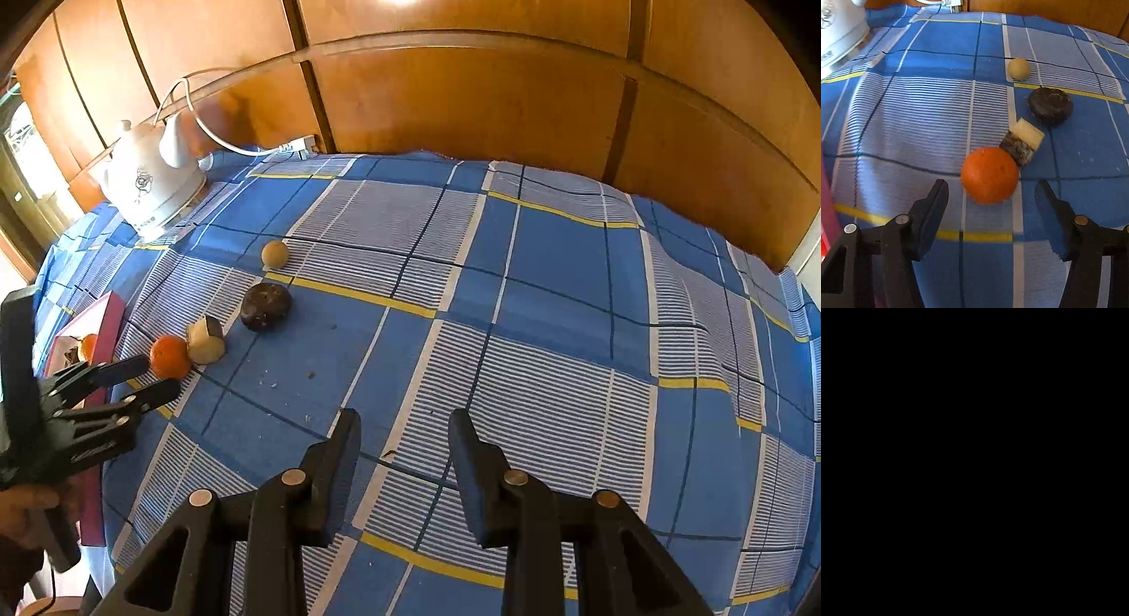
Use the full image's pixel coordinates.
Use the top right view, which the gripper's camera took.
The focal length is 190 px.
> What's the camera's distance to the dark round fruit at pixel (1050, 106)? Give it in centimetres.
16.5
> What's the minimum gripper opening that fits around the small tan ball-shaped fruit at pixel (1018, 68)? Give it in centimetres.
2.8
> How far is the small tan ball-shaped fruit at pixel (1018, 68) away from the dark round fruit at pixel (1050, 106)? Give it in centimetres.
6.2
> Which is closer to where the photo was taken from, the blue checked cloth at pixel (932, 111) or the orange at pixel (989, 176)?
orange
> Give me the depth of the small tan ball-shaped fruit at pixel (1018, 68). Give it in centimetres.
19.6
